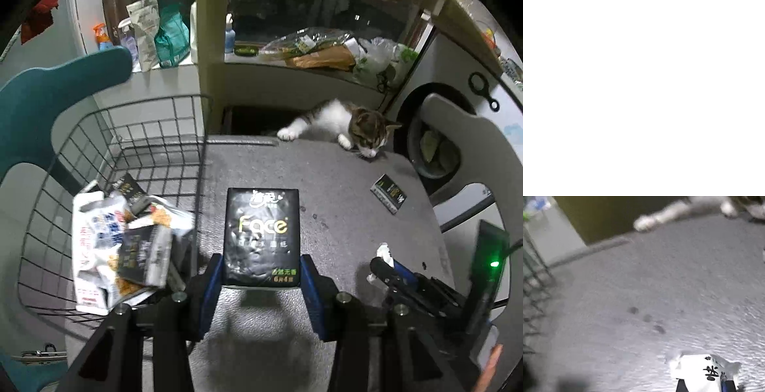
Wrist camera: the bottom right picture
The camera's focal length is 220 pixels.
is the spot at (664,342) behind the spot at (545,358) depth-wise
no
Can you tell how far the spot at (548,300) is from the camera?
29.5cm or so.
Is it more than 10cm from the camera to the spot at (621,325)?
yes
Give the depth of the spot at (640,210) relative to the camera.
Its depth is about 80.0cm.
